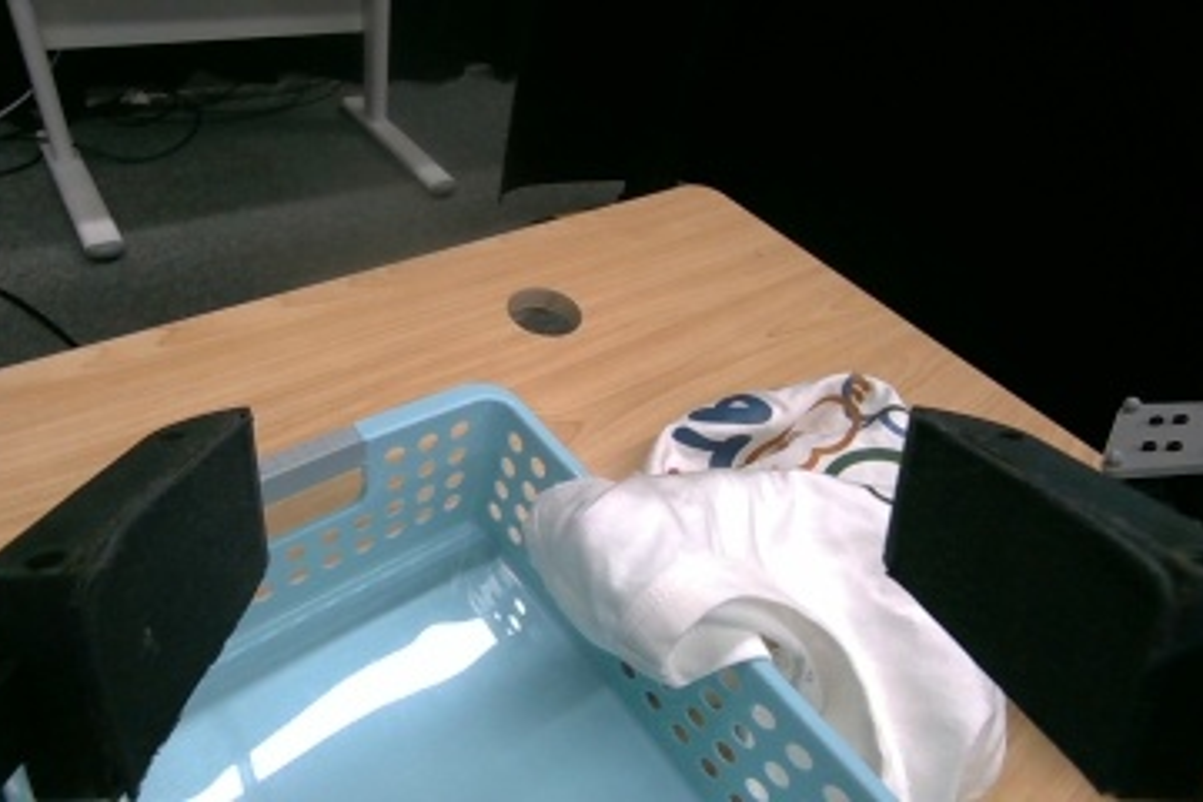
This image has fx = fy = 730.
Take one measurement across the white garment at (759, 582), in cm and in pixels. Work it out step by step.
True span ≈ 17.0 cm
Edge pixels: (559, 485), (1001, 699)
Apparent span = √((1001 − 559)² + (699 − 485)²) = 491 px
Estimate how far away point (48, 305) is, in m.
1.263
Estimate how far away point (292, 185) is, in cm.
165.4
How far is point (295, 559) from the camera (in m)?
0.286
